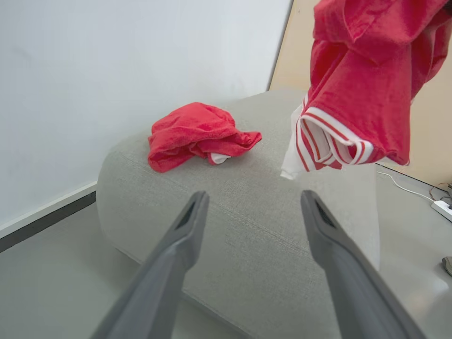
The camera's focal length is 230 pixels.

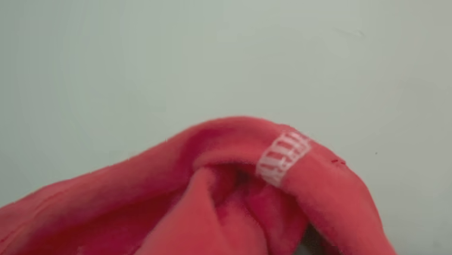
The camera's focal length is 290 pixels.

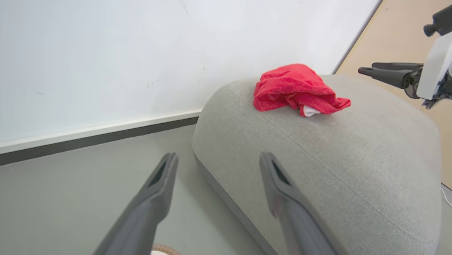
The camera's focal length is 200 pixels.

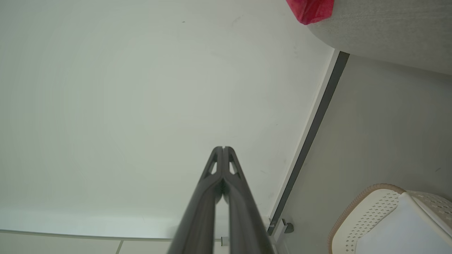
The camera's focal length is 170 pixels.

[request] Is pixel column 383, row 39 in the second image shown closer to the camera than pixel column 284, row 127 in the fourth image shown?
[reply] yes
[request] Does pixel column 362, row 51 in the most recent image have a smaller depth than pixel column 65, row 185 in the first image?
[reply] yes
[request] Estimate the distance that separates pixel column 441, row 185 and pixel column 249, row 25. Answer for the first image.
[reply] 142.9 centimetres
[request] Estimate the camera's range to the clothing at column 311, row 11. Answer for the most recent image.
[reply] 25.3 centimetres
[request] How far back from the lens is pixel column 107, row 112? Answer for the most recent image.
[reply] 67.1 centimetres
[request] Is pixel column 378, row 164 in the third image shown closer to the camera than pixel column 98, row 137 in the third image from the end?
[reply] yes
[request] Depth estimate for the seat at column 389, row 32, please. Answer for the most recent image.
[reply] 18.5 centimetres
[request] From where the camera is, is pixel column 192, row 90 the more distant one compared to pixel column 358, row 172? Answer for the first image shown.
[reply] yes
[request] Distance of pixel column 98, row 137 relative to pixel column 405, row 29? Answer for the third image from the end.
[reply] 72.8 centimetres
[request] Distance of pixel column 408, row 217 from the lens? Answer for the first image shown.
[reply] 100.6 centimetres
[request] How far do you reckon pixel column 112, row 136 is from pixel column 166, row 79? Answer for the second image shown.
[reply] 16.5 centimetres
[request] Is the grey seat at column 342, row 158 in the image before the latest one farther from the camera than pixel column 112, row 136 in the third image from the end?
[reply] no
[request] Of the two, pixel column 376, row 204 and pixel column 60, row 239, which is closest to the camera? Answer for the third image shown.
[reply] pixel column 376, row 204
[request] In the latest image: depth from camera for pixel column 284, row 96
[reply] 68.5 centimetres
